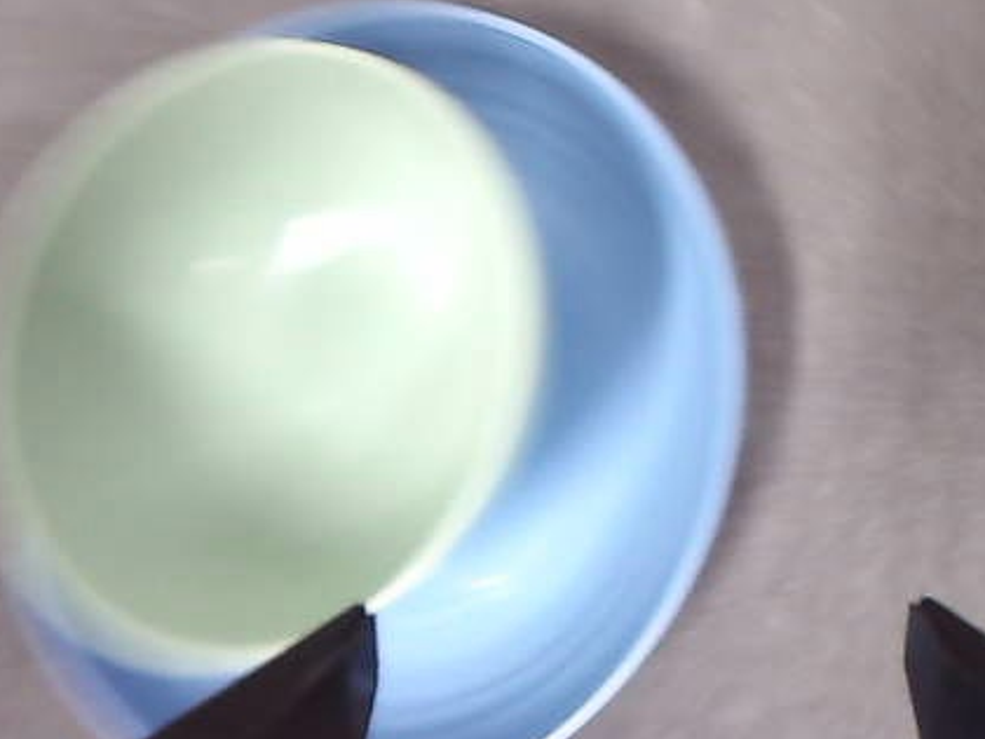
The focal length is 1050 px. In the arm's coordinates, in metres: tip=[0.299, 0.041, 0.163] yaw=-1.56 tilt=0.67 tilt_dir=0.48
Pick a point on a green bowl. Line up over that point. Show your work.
Green bowl: at (259, 343)
Where the gripper would land: (832, 628)
Gap right in the picture ≈ -0.156 m
Gap up in the picture ≈ 0.076 m
Picture right, in the arm's axes = (cos(yaw), sin(yaw)) = (cos(-1.56), sin(-1.56)) = (0.011, -1.000)
Picture up, in the arm's axes = (-sin(yaw), cos(yaw)) = (1.000, 0.011)
Move = gap right × picture right + gap up × picture up = -0.156 × (0.011, -1.000) + 0.076 × (1.000, 0.011) = (0.074, 0.157) m
Target = tip + move = (0.299, 0.041) + (0.074, 0.157) = (0.373, 0.198) m
Distance to move = √(0.074² + 0.157²) = 0.174 m
Lined up already (within 0.02 m)? 0.174 ≥ 0.02, so no
